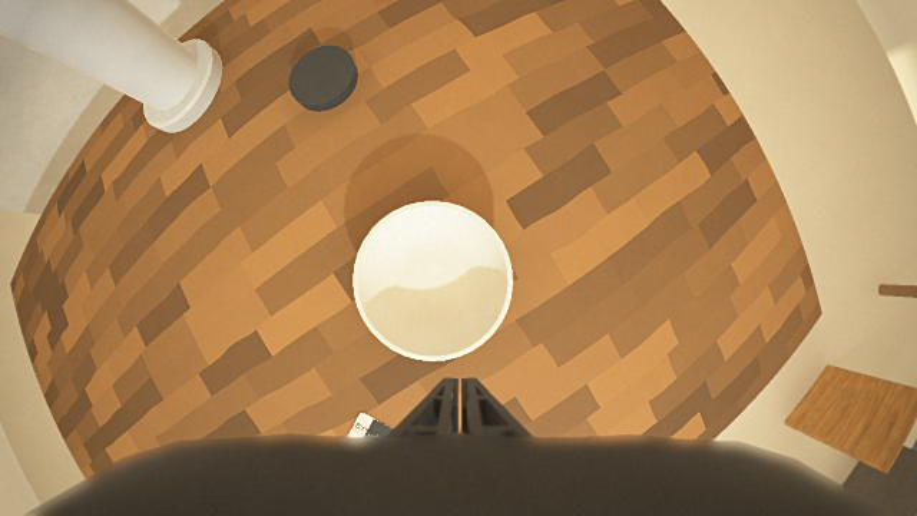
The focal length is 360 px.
**Question:** tcp to the bowl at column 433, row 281 along the approach axis, how far
(in centimetres) Number only.
**Answer:** 11.1

**Question:** left or right of the gripper, the cap?
**Answer:** left

**Question:** Could you tell me the side and height adjustment to line the gripper up with point column 691, row 75? (in centimetres) Number only. Use signs: + is left and up.
**Answer:** [-20.9, 21.6]

**Question:** What's the move from fingertips to point column 526, row 151, per gripper axis? (in centimetres) Number only. Positive means left and up and forward.
**Answer:** [-4.7, 12.7, 11.6]

**Question:** What is the fingertip distance to point column 164, row 169? (in centimetres) Number only.
**Answer:** 31.7

**Question:** What's the sideways correction so the jaws line up with the bowl? (in centimetres) Number only. Positive means left.
**Answer:** 1.8

**Question:** Along the gripper's pointing direction, how far is the fingertip plane from the cap? (in centimetres) Number only.
**Answer:** 10.1

